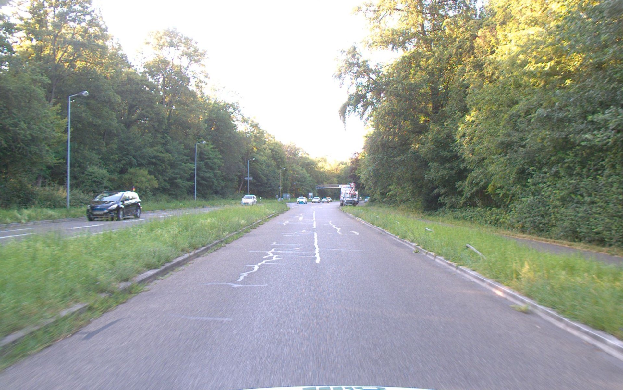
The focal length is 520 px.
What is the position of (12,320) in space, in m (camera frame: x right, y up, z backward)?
(-3.08, -1.25, -5.31)

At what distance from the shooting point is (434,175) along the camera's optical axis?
1426 inches

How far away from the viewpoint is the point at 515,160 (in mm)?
20482

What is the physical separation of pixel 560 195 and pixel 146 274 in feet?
44.9

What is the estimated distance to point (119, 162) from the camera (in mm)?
56053

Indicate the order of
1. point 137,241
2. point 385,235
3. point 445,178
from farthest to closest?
point 445,178 > point 385,235 > point 137,241

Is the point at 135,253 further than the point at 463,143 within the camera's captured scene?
No

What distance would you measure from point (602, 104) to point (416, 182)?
110ft

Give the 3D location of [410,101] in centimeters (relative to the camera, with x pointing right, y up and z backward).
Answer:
(685, 626, -3803)

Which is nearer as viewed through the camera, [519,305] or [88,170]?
[519,305]

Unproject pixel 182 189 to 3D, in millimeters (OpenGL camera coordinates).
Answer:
(-17837, 223, -69597)

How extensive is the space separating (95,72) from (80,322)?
44.4 meters

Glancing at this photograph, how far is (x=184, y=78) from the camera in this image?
69785 millimetres

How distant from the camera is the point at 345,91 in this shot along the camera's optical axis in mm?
42167

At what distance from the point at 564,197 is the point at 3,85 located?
1161 inches

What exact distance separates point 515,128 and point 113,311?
1690 centimetres

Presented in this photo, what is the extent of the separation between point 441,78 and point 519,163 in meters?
18.2

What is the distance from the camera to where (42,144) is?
31.9 metres

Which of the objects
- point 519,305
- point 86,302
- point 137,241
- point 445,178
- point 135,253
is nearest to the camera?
point 86,302

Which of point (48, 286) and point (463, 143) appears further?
point (463, 143)

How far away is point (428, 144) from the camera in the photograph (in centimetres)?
3555

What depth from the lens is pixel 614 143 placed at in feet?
47.2

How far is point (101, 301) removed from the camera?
698 cm
